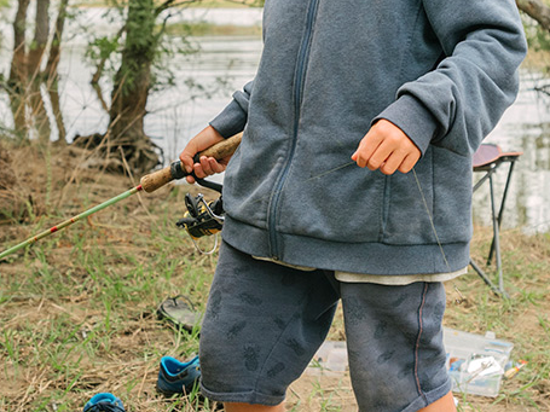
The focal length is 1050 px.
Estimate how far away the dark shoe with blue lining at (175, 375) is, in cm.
318.0
